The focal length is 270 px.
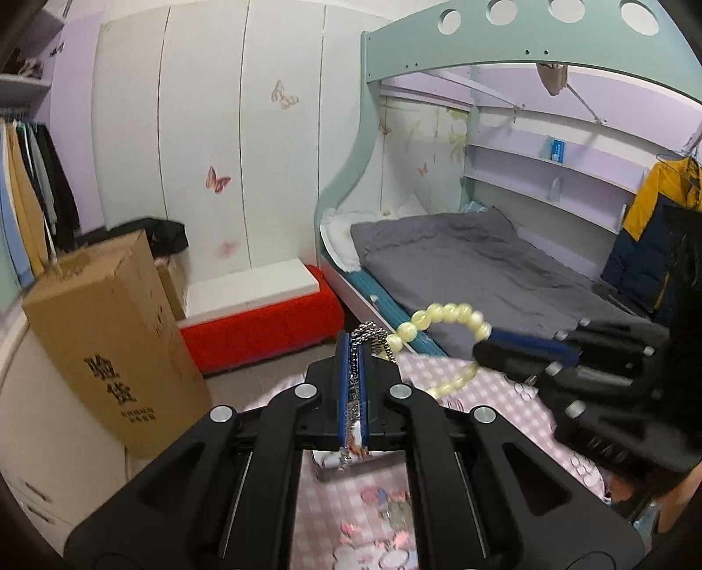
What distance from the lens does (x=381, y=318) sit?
1.02m

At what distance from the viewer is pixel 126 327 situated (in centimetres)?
50.9

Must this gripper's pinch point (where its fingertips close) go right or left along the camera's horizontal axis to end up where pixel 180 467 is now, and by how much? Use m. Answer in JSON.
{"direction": "left", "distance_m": 0.043}

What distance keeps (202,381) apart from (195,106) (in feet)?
4.03

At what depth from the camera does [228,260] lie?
4.251 feet

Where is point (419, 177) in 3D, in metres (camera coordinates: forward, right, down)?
(1.621, 0.420, -0.593)

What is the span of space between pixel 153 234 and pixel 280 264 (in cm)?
70.6

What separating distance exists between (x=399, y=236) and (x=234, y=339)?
2.970 ft

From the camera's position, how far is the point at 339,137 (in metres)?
1.29

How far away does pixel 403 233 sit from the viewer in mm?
1320

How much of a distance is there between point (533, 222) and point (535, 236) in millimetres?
94

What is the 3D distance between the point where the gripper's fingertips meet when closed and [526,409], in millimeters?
384

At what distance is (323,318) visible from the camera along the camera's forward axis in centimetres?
127.9

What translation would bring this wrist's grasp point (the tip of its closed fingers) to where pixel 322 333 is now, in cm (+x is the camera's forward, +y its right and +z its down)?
(118.6, -15.1, 27.5)

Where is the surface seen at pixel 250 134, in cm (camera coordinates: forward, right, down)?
(108.1, -47.2, -62.8)

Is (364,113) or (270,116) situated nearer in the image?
(270,116)

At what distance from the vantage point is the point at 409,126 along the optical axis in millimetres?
1428

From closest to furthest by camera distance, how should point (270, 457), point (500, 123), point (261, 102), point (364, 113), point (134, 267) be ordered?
point (270, 457) < point (134, 267) < point (261, 102) < point (364, 113) < point (500, 123)

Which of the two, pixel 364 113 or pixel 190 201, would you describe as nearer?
pixel 190 201

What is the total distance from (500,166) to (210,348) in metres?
1.97

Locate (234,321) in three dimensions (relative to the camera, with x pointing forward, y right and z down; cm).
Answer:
(105.8, -50.0, 21.4)

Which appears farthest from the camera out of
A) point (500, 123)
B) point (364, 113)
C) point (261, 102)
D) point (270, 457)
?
point (500, 123)

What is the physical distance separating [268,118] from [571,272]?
170.0cm

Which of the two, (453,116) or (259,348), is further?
(453,116)

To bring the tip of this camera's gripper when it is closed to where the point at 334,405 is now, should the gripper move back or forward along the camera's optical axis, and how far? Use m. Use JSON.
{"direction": "back", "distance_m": 0.056}

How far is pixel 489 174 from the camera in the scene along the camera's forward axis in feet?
5.34

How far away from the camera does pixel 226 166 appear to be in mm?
1093
